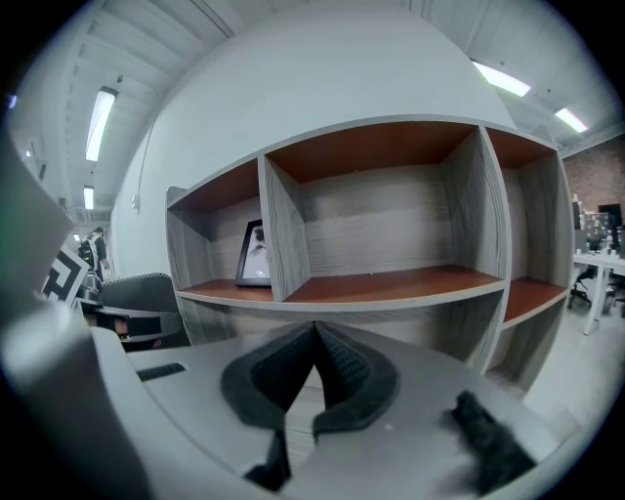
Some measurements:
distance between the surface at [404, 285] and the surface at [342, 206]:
18.2 cm
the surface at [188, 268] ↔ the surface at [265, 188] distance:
32.4 cm
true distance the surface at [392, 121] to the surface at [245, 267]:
34.0 cm
